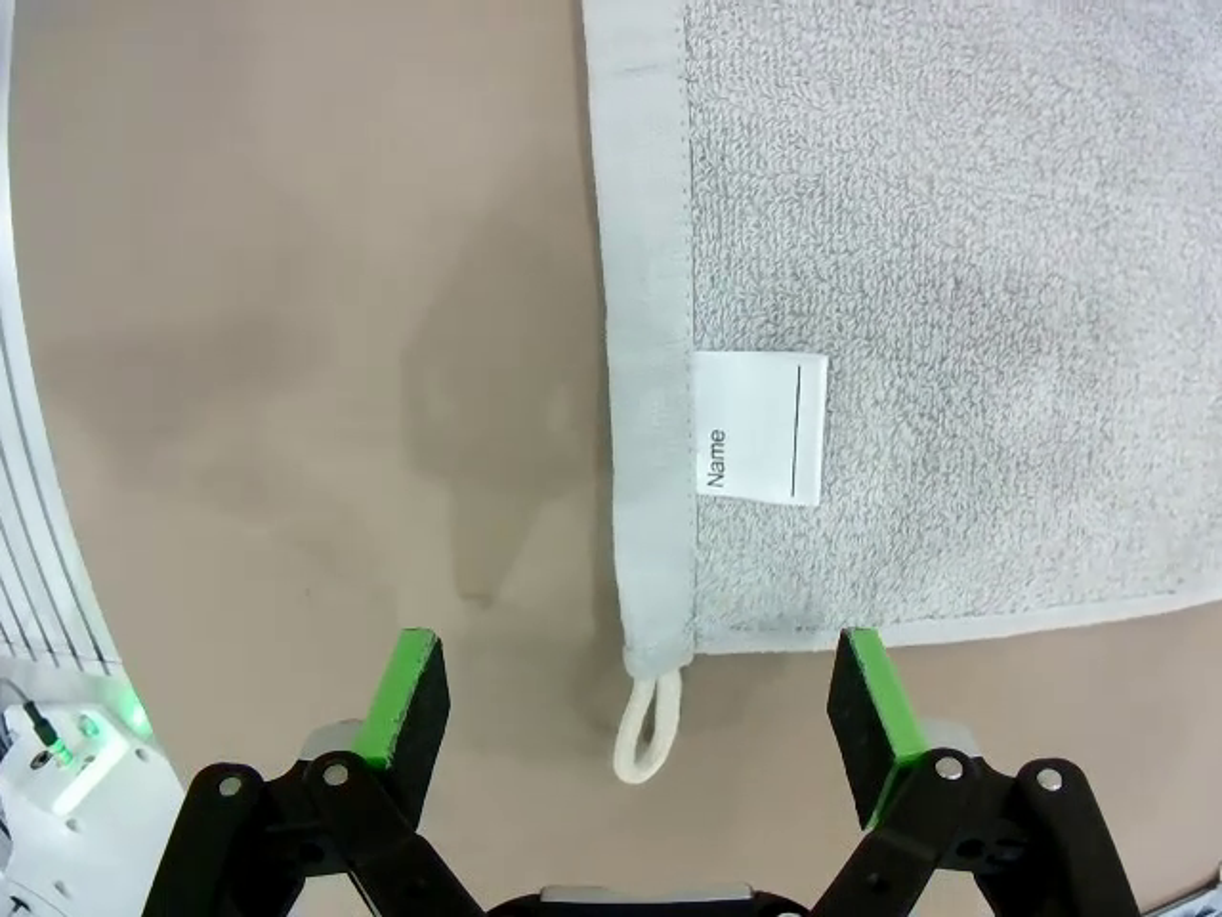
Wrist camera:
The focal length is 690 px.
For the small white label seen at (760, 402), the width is 1.1 inches.
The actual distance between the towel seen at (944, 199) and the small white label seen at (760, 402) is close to 2.3 inches.
